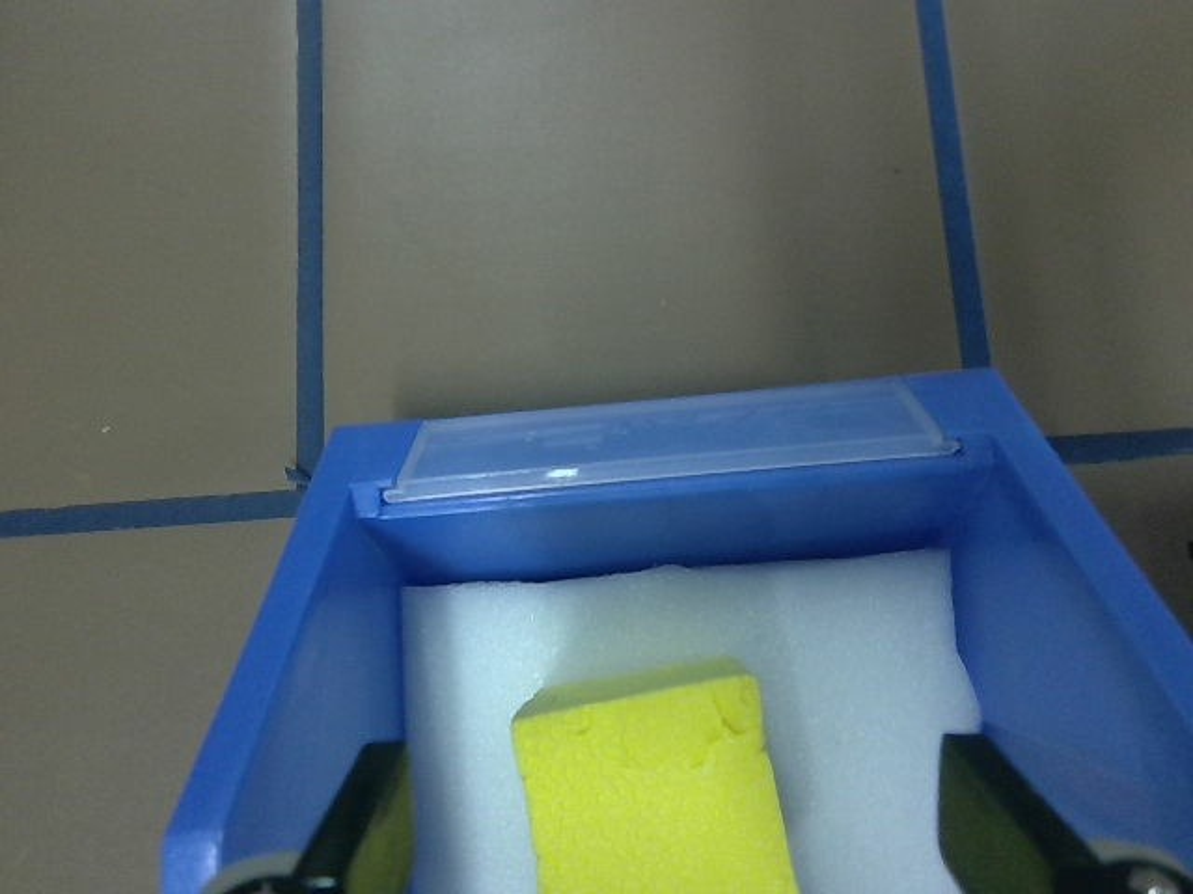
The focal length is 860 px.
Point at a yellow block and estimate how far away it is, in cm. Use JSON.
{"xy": [653, 785], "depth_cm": 19.3}
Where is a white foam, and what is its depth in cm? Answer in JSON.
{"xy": [839, 636], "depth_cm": 25.4}
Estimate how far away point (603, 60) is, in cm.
32.4
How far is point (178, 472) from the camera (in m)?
0.31
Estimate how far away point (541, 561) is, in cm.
25.8
